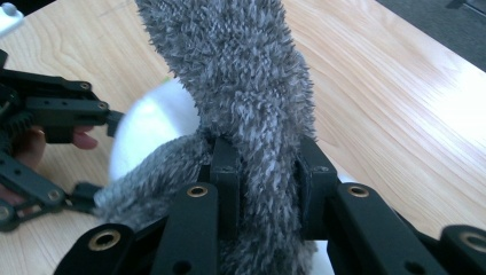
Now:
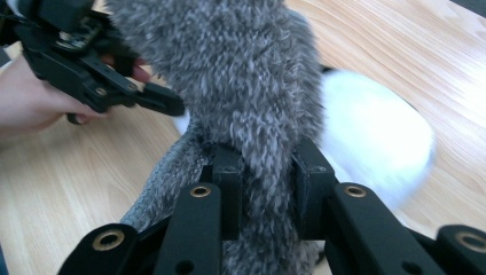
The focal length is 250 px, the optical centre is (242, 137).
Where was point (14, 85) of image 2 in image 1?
out of view
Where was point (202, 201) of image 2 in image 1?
on the gripper
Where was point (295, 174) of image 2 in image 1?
on the gripper
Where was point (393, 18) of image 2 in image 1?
[388, 66]
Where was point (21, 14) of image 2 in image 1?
out of view
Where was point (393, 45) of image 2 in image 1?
[388, 99]
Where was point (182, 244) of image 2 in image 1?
on the gripper
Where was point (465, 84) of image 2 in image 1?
[466, 153]
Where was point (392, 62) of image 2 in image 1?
[387, 121]
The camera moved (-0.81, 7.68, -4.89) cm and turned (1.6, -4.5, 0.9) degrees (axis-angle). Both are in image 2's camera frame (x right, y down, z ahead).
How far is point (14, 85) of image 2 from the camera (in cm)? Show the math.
In image 1: out of view, so can't triangulate
Depth by eye ≈ 21.0 cm
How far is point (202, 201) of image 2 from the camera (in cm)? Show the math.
In image 1: it moves with the camera, so can't triangulate
Depth by eye ≈ 6.8 cm
